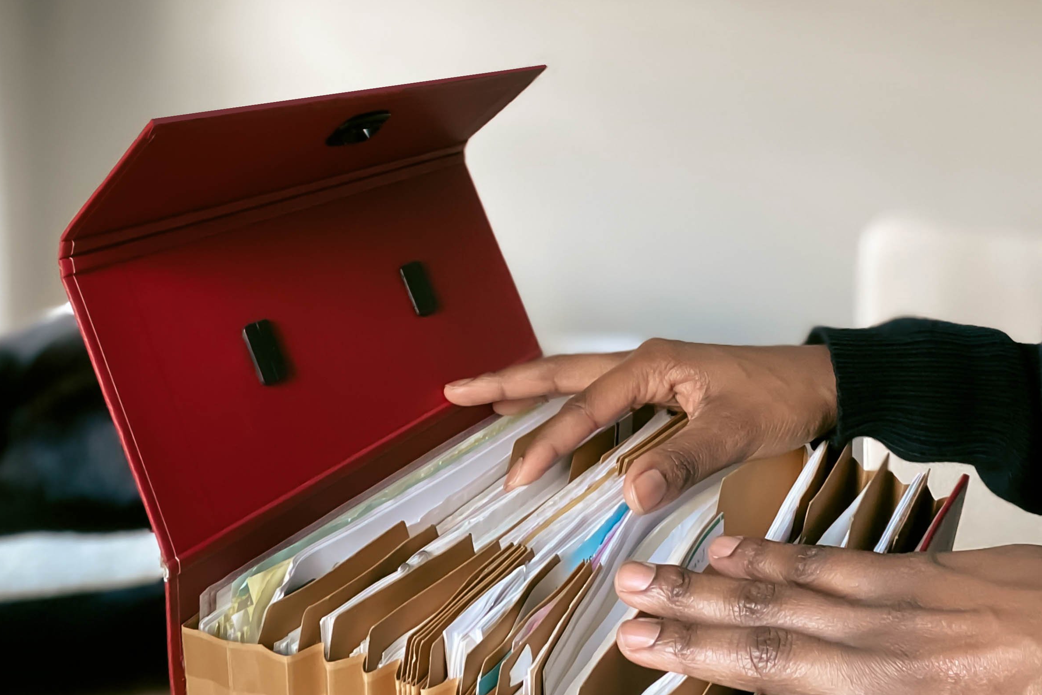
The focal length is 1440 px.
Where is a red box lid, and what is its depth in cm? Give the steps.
Location: (315, 289)
Edges: (150, 517), (463, 77)
Apparent size = √((463 - 150)² + (517 - 77)²) = 540 px
Physical size ≈ 26.2 cm
Depth = focal length × physical size / apparent size = 1440 × 26.2 / 540 = 69.9 cm
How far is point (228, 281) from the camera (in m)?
0.687
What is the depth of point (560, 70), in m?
2.218
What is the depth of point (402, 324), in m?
0.790
